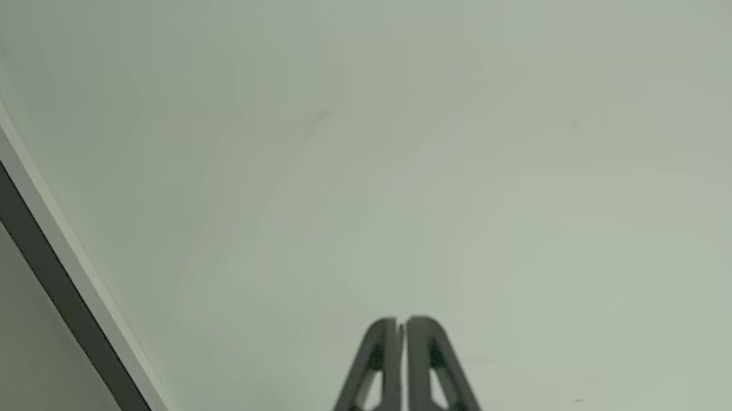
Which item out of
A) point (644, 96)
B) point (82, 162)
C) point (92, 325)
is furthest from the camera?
point (92, 325)

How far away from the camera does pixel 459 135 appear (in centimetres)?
56.0

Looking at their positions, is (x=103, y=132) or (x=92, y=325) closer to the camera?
(x=103, y=132)

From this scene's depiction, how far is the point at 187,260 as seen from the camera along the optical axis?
650 mm

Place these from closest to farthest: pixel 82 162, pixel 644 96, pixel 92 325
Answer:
pixel 644 96
pixel 82 162
pixel 92 325

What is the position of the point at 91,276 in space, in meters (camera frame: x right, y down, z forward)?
(-0.316, 0.082, 0.665)

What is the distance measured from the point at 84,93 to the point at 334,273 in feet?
0.994

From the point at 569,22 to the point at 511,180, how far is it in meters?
0.148

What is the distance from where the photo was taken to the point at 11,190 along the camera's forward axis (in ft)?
2.069

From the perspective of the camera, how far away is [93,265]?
667 mm

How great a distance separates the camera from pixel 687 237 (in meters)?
0.578

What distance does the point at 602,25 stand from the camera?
1.662ft

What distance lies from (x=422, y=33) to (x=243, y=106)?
179 mm

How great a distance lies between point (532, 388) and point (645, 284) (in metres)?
0.187

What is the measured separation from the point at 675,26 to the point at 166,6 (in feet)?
1.439

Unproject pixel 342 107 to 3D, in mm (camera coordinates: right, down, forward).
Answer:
(-22, -90, 559)

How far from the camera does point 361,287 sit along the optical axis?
643 mm

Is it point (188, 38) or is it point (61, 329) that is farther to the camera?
point (61, 329)

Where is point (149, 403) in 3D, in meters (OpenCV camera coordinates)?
(-0.285, 0.259, 0.737)

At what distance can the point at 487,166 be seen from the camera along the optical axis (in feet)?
1.867

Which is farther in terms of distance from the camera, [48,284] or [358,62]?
[48,284]

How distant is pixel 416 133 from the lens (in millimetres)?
563

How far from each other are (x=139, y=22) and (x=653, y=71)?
1.501 feet
